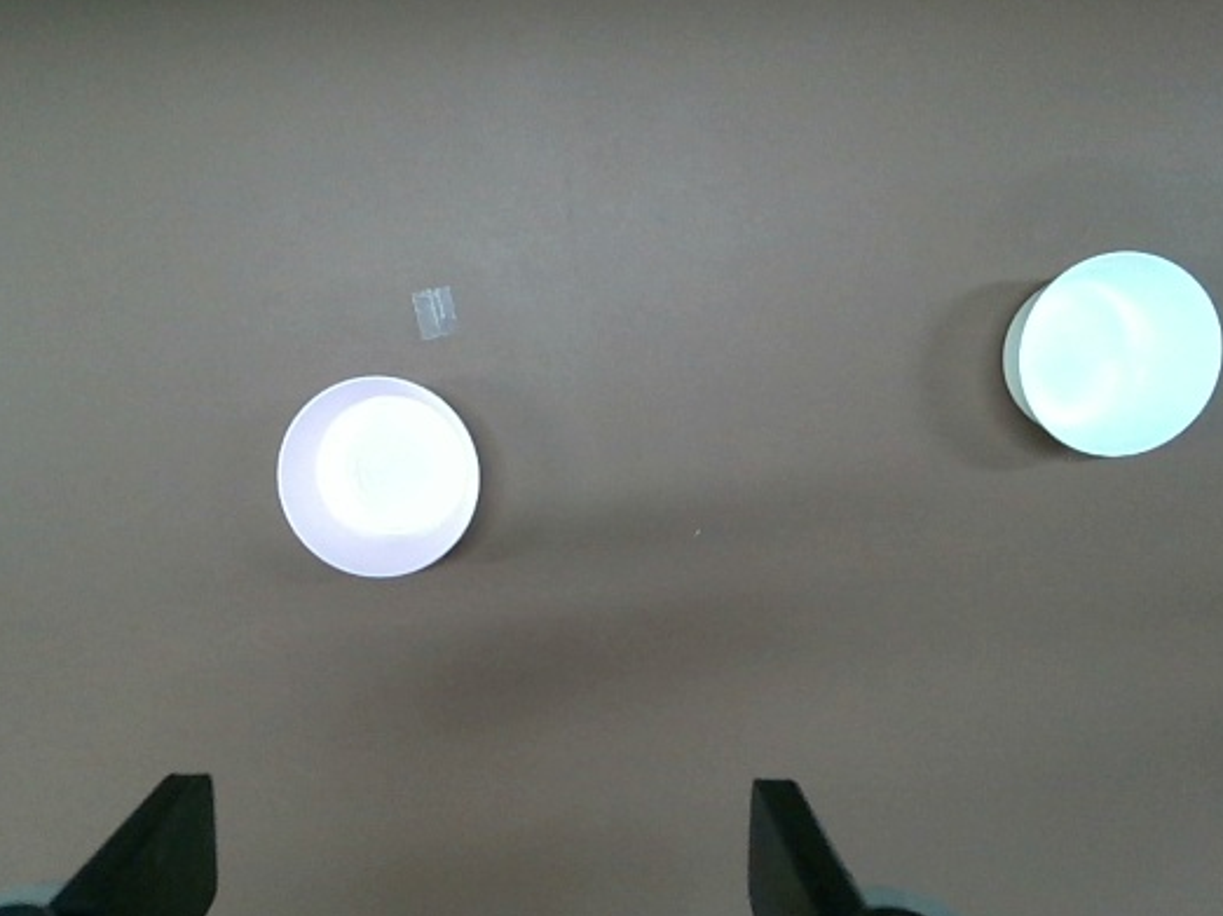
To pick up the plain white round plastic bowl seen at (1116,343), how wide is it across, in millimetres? ~121 millimetres
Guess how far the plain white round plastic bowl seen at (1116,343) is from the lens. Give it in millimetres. ~541 millimetres
